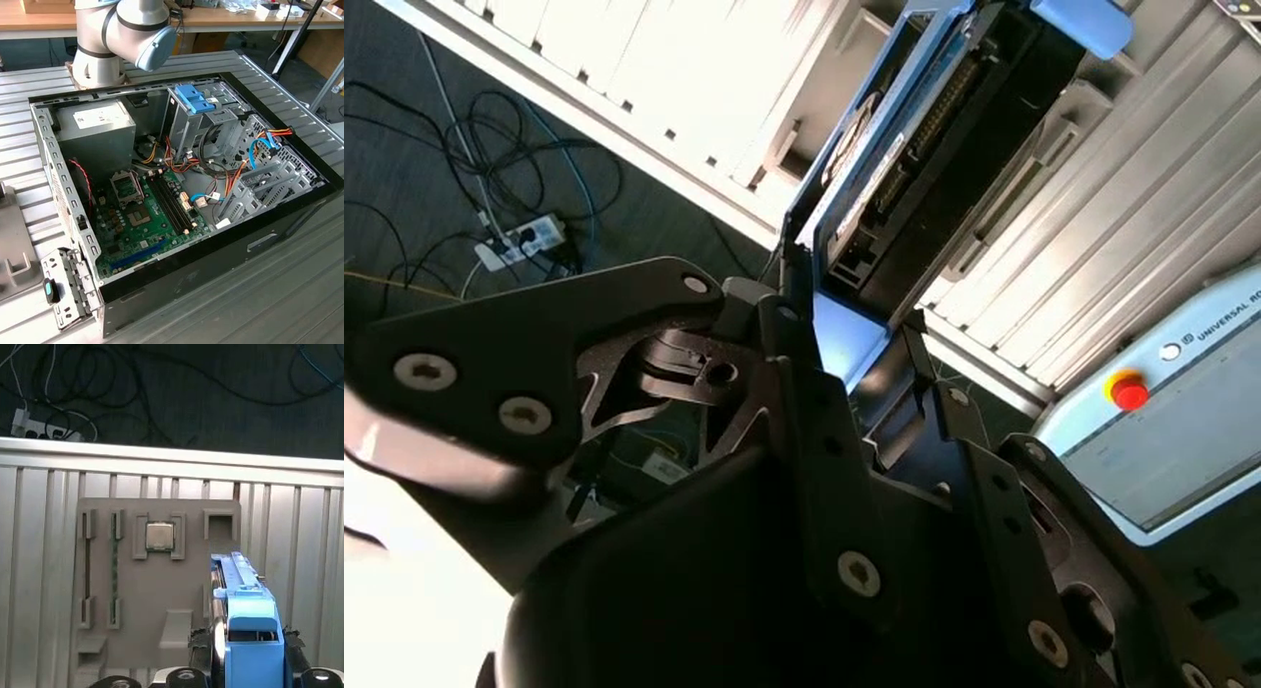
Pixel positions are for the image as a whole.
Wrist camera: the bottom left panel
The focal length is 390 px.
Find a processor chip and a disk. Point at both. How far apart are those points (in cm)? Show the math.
Processor chip: at (159, 536), depth ≈ 48.1 cm
Disk: at (252, 659), depth ≈ 13.4 cm
Gap across the image ≈ 8.7 cm
Depth gap = 48.1 - 13.4 = 34.7 cm
Straight-line distance = √(gap across the image² + depth gap²) = √(8.7² + 34.7²) = 35.8 cm
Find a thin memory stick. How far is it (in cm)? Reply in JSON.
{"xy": [115, 570], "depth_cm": 48.2}
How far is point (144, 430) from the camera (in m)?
1.324
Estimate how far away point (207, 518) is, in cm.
46.9
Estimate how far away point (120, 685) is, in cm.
10.7
